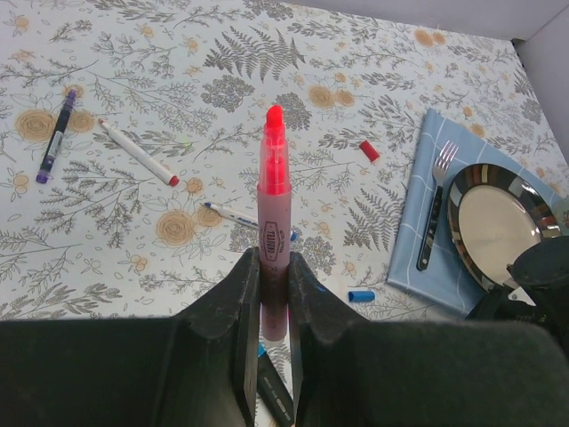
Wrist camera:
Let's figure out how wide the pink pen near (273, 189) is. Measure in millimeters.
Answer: 10 millimetres
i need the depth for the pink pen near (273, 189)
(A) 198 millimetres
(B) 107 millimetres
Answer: B
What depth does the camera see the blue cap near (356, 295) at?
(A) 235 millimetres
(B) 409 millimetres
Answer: B
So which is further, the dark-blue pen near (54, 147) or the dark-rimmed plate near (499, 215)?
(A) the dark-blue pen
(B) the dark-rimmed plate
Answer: B
